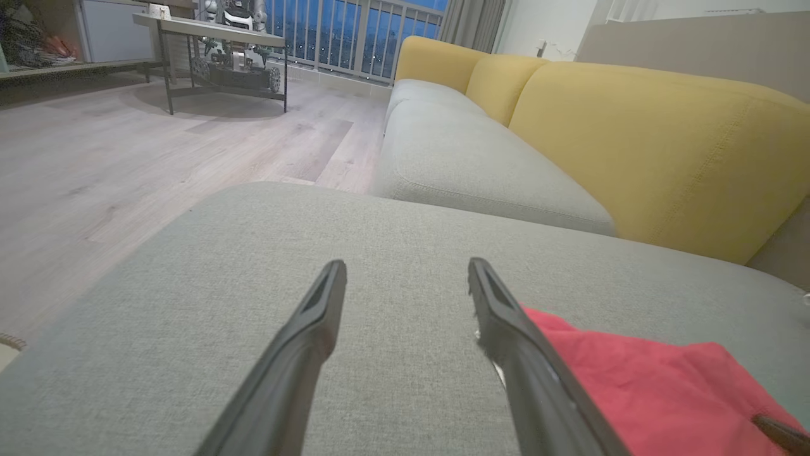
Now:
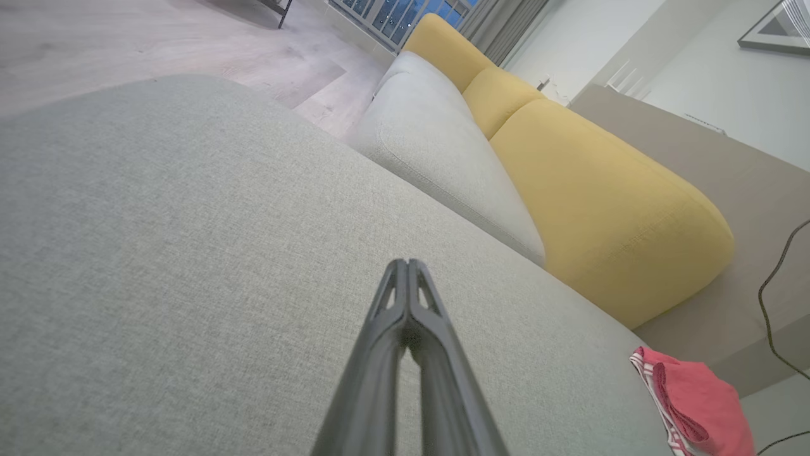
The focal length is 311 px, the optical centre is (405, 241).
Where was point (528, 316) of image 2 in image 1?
[610, 299]
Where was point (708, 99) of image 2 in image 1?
out of view
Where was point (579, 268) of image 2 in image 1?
[655, 219]
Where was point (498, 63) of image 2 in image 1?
[490, 50]
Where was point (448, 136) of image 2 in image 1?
[463, 142]
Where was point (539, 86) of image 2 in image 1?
[538, 53]
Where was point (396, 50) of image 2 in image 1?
[390, 83]
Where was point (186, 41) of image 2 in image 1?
[215, 157]
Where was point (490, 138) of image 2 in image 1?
[508, 124]
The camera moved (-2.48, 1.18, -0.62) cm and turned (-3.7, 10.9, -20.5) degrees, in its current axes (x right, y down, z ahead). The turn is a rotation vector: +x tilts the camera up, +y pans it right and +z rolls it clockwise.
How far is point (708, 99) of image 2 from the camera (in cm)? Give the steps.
Match in image 1: out of view, so can't triangulate
Estimated depth ≈ 132.3 cm
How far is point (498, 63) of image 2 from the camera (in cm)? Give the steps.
Match in image 1: (490, 50)
Lens distortion: small
With the camera's turn undone = (490, 50) rotated by (3.7, -10.9, 20.5) degrees = (495, 64)
Shift in x = 495 - 498 = -3 px, too small to triangulate
Estimated depth ≈ 333.8 cm
